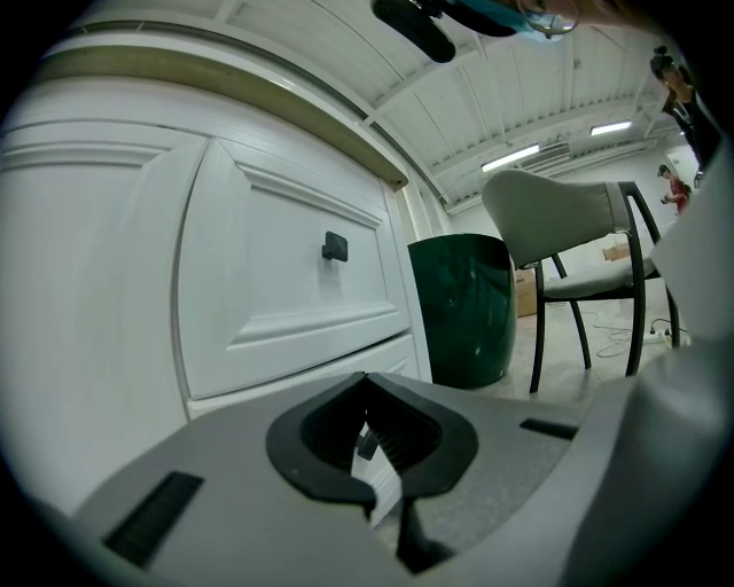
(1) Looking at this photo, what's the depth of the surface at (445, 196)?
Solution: Somewhere near 328.2 cm.
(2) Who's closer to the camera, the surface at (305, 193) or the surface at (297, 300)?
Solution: The surface at (297, 300) is nearer the lens.
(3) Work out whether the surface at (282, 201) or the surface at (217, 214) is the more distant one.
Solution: Looks like the surface at (282, 201).
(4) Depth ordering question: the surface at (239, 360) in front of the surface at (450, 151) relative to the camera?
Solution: yes
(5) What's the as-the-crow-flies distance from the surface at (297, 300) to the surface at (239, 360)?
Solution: 7.0 cm or so.
